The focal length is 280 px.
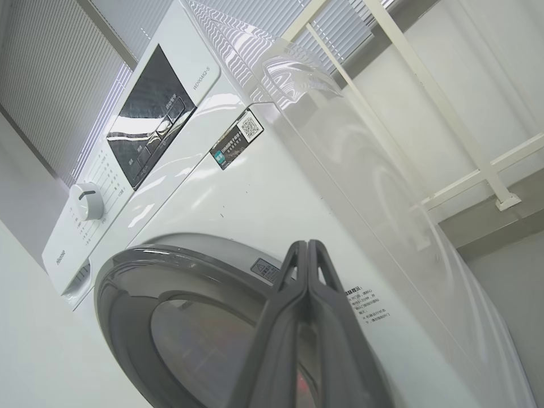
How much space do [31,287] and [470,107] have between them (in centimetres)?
207.0

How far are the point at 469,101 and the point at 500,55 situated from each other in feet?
0.532

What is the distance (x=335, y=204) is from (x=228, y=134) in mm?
124

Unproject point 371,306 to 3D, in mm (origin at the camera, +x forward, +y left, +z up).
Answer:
(243, -91, -95)

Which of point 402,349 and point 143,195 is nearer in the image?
point 402,349

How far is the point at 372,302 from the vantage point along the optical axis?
0.243m

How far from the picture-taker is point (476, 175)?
3.322 ft

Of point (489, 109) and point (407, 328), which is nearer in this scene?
point (407, 328)

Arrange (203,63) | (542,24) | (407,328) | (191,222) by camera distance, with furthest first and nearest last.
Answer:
(542,24), (191,222), (203,63), (407,328)

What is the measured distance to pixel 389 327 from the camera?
23.9 centimetres

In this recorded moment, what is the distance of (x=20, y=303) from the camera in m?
1.342

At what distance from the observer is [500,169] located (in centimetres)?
96.5

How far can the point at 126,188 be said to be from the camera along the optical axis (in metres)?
0.378

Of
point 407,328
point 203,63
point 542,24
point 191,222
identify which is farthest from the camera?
point 542,24

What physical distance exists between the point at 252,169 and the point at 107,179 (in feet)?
0.765

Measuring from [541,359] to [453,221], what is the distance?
2.302 ft

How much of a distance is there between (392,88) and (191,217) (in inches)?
41.80

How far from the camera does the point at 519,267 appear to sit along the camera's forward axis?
2.511ft

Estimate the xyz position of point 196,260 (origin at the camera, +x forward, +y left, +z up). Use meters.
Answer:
(0.285, 0.076, -0.057)

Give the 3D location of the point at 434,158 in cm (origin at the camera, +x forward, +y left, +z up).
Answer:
(109.5, -66.5, 18.8)

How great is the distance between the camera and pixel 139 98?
13.35 inches

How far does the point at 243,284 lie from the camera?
25.9cm

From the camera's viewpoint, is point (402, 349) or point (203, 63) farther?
point (203, 63)
